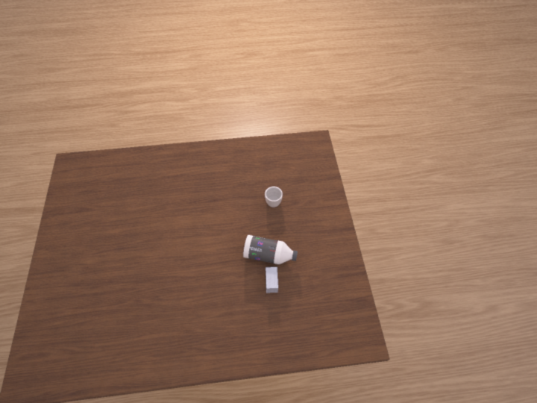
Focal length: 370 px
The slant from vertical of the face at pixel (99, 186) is 90 deg.
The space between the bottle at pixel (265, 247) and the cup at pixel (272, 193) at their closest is 130 mm.
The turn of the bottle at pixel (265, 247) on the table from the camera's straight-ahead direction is 78 deg.
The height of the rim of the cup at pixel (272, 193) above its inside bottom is 44 mm.
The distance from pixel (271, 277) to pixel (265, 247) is 89 mm.
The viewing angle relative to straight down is 32 deg.
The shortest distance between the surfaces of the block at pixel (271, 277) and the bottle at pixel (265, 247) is 14 mm.
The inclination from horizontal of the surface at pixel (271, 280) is 0 deg.
